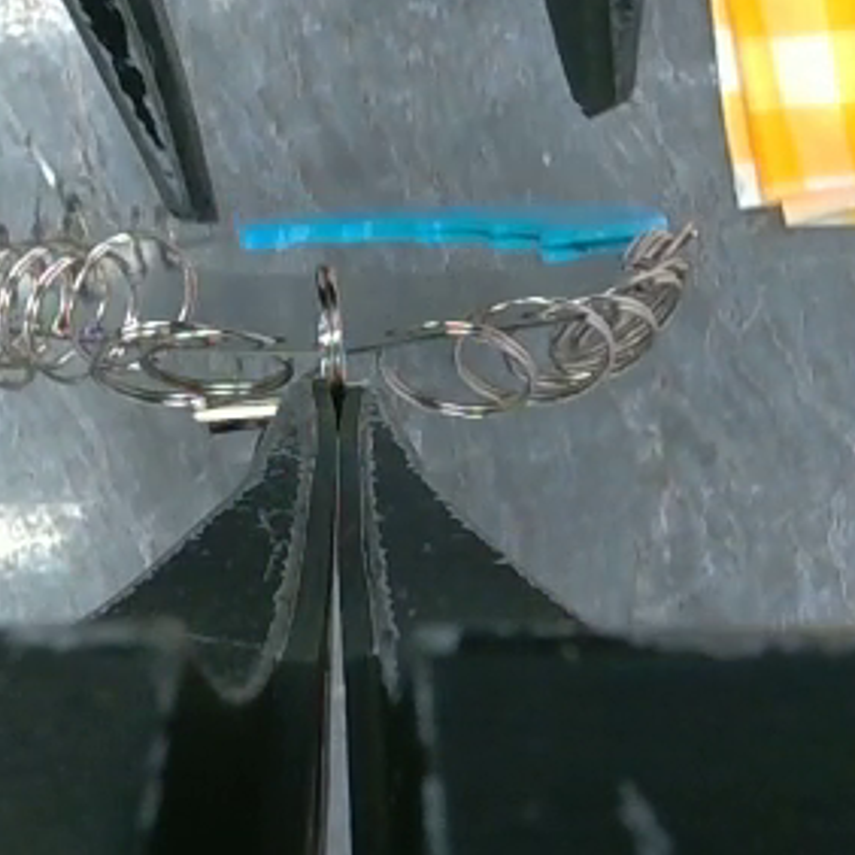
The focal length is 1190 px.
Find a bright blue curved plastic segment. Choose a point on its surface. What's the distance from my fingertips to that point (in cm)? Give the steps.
Where the fingertips would meet: pixel (340, 417), depth ~ 14.9 cm
Bright blue curved plastic segment: pixel (559, 234), depth ~ 40.9 cm
Ahead = object depth - fingertip depth = 40.9 - 14.9 = 26.0 cm
Right of the fingertips ~ 7.2 cm
Down from the fingertips ~ -2.6 cm
Distance = sqrt(ahead**2 + right**2 + down**2) = sqrt(26.0**2 + 7.2**2 + (-2.6)**2) = 27.1 cm
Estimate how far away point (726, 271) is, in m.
0.419
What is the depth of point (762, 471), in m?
0.418
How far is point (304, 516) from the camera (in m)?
0.101
